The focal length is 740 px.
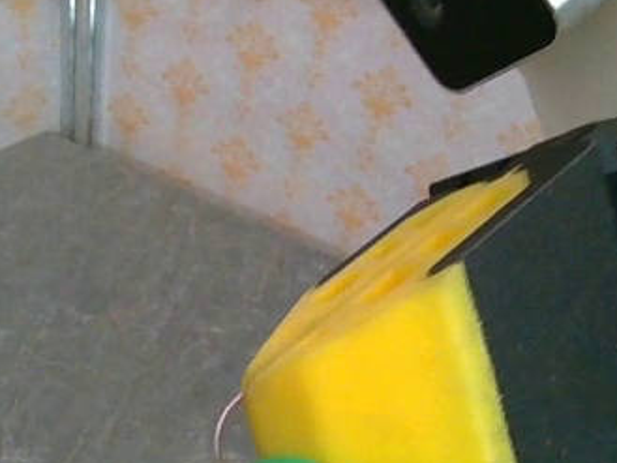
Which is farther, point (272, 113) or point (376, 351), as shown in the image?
point (272, 113)

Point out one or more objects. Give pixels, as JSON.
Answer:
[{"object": "keyring", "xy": [227, 430]}]

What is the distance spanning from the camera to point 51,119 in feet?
2.732

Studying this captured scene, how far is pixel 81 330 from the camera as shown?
57.1 cm

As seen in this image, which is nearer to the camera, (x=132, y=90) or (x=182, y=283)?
(x=182, y=283)

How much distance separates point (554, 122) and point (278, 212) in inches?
24.54

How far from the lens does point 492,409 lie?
0.105m

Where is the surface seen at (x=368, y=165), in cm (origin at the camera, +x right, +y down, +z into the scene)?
(5.9, -6.4, 72.5)

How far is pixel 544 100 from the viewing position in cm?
18.2

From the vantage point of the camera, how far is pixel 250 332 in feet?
1.987

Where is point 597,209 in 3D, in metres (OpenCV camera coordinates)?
(0.047, -0.004, 0.118)

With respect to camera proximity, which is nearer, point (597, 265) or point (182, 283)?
point (597, 265)

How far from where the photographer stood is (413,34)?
0.557ft

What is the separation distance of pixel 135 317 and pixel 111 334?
2.8 centimetres

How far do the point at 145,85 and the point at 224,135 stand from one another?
0.107 meters

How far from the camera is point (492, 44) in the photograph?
0.510 ft

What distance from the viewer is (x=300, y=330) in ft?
0.408

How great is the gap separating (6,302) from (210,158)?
0.296 metres
